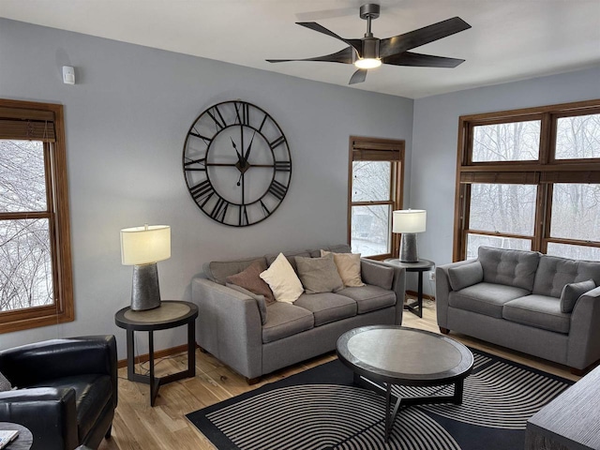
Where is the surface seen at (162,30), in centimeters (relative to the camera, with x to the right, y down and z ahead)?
(-101, -143, 305)

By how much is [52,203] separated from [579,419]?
3421mm

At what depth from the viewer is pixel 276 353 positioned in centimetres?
332

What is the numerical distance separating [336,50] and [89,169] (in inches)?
87.2

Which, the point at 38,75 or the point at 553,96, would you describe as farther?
the point at 553,96

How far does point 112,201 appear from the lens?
3.39 meters

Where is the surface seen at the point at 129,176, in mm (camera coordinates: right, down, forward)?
(-1420, -403, 3459)

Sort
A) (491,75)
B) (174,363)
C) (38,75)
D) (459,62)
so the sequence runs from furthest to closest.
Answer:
(491,75) → (174,363) → (38,75) → (459,62)

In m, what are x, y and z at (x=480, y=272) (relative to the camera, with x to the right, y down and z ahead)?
(1.95, 0.51, 4.47)

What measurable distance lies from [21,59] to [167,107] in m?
1.07

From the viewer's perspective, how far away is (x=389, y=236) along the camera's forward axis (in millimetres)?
5707

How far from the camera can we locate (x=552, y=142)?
437 centimetres

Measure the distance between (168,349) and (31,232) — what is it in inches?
59.7

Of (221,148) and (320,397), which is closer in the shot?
(320,397)

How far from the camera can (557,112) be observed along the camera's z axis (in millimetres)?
4301

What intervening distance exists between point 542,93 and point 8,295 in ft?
17.1

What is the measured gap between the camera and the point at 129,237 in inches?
117

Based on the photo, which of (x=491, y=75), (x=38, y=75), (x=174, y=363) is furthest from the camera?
(x=491, y=75)

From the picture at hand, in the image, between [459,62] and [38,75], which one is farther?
[38,75]

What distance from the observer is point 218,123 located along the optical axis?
3900 millimetres

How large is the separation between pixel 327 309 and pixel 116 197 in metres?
2.02

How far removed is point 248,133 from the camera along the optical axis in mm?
4105

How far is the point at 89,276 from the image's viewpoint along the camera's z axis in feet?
10.9
